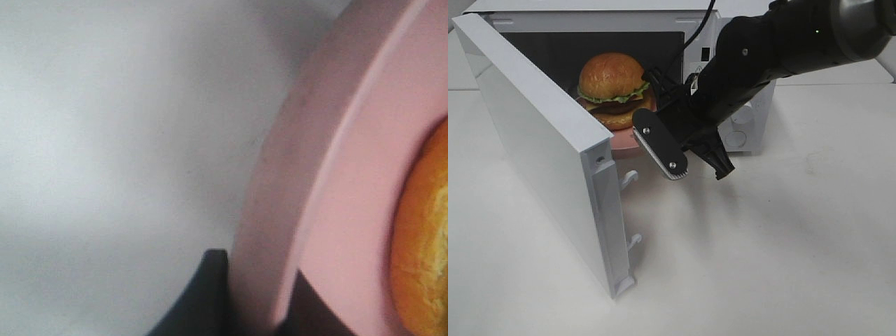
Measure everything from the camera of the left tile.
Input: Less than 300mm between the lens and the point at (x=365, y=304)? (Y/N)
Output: Y
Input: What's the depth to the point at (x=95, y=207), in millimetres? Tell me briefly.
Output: Looking through the camera, the point at (x=95, y=207) is about 201mm away.
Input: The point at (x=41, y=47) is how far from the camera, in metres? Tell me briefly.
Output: Along the camera's viewing axis, the point at (x=41, y=47) is 0.17m out.
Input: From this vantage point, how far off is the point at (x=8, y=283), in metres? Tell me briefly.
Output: Looking through the camera, the point at (x=8, y=283) is about 0.19m away.
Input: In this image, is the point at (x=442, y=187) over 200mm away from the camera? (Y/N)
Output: N
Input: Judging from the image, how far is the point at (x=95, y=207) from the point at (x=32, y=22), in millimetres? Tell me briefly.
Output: The straight-line distance between the point at (x=95, y=207) and the point at (x=32, y=22) is 79mm.
